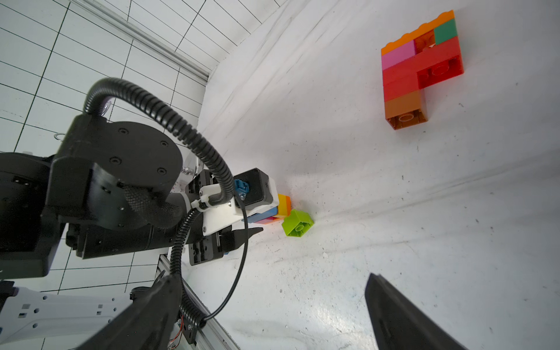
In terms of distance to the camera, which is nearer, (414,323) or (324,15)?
(414,323)

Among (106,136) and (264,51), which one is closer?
(106,136)

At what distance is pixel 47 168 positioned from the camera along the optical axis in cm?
16.1

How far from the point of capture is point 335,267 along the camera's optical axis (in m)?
0.246

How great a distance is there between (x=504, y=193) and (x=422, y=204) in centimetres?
5.5

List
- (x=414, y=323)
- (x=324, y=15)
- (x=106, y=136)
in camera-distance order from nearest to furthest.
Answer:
(x=414, y=323), (x=106, y=136), (x=324, y=15)

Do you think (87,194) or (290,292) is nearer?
(87,194)

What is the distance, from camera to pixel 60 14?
23.28 inches

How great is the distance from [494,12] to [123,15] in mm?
924

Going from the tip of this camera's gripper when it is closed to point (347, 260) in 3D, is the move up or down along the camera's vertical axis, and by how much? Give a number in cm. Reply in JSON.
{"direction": "down", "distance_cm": 4.5}

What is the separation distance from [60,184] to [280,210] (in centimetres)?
23.1

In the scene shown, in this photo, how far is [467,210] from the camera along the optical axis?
17.2 centimetres

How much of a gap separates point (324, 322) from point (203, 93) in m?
0.901

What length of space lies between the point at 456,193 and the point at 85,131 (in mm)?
297

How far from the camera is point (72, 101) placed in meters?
0.611

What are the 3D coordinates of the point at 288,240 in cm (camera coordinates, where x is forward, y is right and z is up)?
(31.1, 2.6, -9.7)

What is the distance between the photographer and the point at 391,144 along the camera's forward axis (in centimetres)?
23.0

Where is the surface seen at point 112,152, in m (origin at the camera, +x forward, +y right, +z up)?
(0.130, -0.107, 0.014)

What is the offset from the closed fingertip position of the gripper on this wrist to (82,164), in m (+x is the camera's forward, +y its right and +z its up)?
(0.027, -0.119, 0.057)

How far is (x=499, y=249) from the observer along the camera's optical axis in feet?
0.504

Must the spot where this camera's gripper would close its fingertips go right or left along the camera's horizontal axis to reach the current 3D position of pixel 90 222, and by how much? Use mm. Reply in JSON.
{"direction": "left", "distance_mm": 141}

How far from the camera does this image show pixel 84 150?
122mm

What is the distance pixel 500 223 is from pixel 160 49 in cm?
98.0

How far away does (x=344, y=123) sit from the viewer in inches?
11.20

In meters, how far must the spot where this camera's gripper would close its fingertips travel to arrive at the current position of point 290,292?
0.222

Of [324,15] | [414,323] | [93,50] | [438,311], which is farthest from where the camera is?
[93,50]

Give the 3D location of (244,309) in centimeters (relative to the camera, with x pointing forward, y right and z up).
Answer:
(34.9, -5.0, -22.2)
